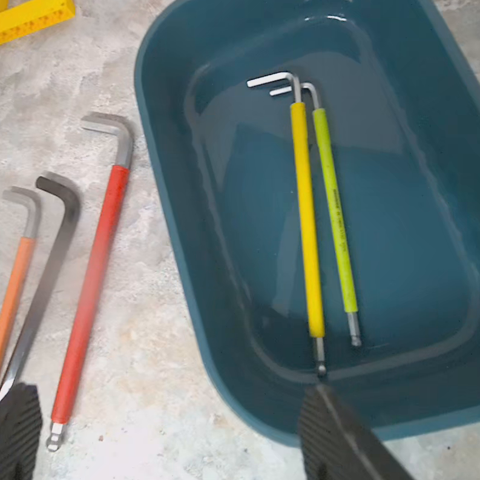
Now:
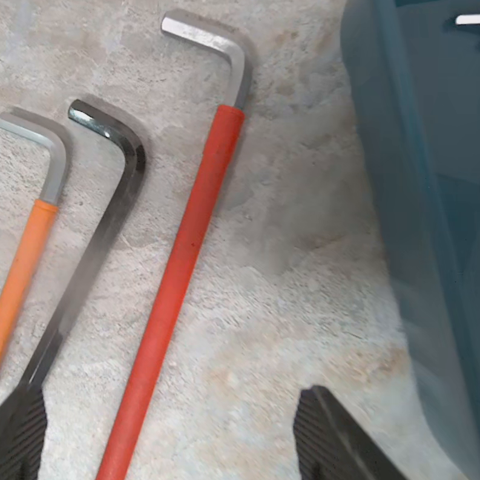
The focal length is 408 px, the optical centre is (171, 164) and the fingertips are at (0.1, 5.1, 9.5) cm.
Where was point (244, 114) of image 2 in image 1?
[130, 168]
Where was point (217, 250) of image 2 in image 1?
[121, 254]
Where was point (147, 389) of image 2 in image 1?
[82, 343]
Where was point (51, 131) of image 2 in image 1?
[28, 197]
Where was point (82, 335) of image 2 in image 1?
[50, 315]
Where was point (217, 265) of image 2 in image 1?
[122, 263]
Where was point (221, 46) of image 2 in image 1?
[112, 131]
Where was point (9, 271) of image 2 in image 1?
[9, 281]
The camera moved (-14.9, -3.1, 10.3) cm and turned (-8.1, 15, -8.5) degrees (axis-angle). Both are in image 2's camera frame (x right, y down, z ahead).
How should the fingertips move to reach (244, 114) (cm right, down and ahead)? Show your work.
In image 1: (130, 168)
Lens distortion: small
Corrected for the turn = (130, 168) rotated by (8.1, -15, 8.5) degrees = (20, 93)
Disparity in x = 20 - 244 = -224 px
Pixels from centre = 20 - 171 = -151 px
Depth = (focal length × move right - pixels from centre × move ahead) / disparity = (408 × (-14.9) - (-151) × 10.3) / (-224) = (-6079.2 - (-1555.3)) / (-224) = -4523.9 / (-224) = 20.2 cm
Right of the camera ≈ 3.6 cm
Down from the camera ≈ -2.3 cm
Offset = (right, down, depth) - fingertips = (3.6, -2.3, 20.2) - (0.1, 5.1, 9.5) = (3.5, -7.4, 10.7) cm
Between the fingers? no
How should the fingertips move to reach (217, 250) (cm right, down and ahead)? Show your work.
In image 1: (121, 254)
Lens distortion: small
Corrected for the turn = (121, 254) rotated by (8.1, -15, 8.5) degrees = (-1, 182)
Disparity in x = -1 - 217 = -218 px
Pixels from centre = -1 - 171 = -172 px
Depth = (focal length × move right - pixels from centre × move ahead) / disparity = (408 × (-14.9) - (-172) × 10.3) / (-218) = (-6079.2 - (-1771.6)) / (-218) = -4307.6 / (-218) = 19.8 cm
Right of the camera ≈ 2.2 cm
Down from the camera ≈ 3.9 cm
Offset = (right, down, depth) - fingertips = (2.2, 3.9, 19.8) - (0.1, 5.1, 9.5) = (2.1, -1.2, 10.3) cm
Between the fingers? no
